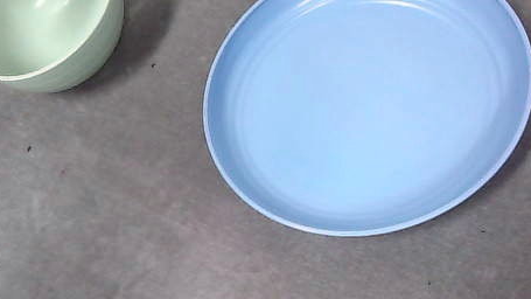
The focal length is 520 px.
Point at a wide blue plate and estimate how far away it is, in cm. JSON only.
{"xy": [370, 89], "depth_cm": 35.3}
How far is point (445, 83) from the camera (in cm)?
33.5
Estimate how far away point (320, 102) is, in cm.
36.2
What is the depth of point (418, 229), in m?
0.316
